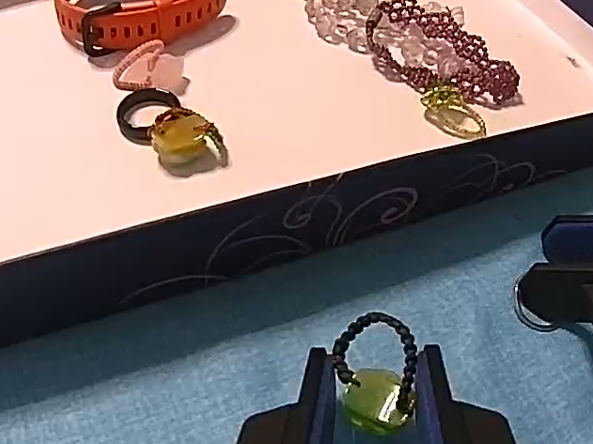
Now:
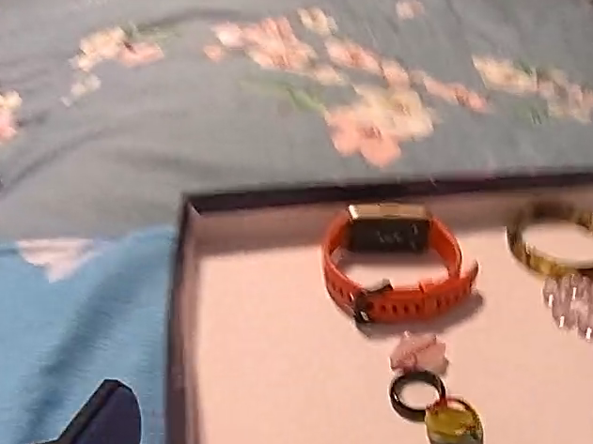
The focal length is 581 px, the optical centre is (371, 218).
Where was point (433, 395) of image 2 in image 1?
[164, 111]
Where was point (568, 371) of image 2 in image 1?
[334, 83]
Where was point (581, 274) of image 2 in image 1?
out of view
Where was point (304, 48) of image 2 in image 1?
out of view
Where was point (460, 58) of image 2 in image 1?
out of view
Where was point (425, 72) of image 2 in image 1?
out of view
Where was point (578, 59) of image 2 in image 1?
out of view
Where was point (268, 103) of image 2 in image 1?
out of view
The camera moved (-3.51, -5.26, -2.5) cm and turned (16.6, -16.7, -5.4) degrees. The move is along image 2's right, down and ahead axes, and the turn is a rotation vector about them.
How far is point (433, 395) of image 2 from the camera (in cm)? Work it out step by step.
In image 1: (164, 111)
Lens distortion: too large to triangulate
Depth: about 22.3 cm
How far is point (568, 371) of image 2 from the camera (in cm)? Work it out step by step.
In image 1: (334, 83)
Lens distortion: too large to triangulate
Depth: about 23.6 cm
